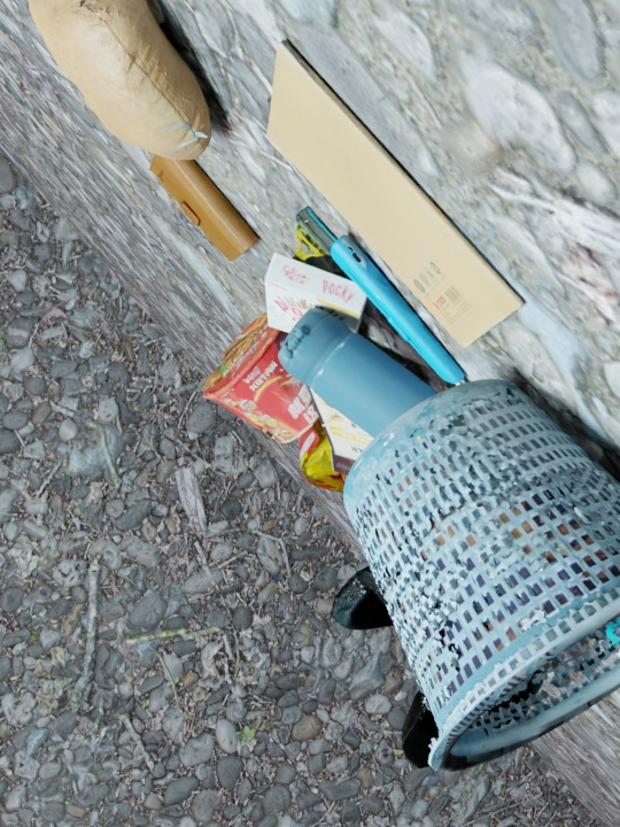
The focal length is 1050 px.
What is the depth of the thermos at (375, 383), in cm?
86.5
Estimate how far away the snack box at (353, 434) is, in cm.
97.9
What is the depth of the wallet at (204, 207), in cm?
107.3
